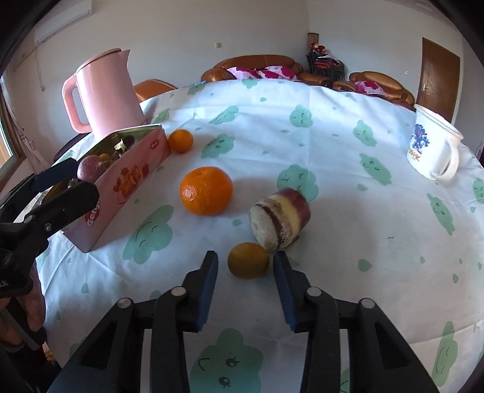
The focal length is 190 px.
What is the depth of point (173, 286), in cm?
12.3
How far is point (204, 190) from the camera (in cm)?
14.7
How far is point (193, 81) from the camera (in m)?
2.136
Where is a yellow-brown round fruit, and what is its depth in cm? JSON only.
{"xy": [247, 258], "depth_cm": 11.3}
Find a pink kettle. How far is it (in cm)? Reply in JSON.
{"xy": [106, 94], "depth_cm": 25.5}
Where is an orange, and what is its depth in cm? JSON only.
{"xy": [205, 190], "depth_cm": 14.7}
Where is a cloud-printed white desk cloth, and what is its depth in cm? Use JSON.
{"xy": [389, 235], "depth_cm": 13.1}
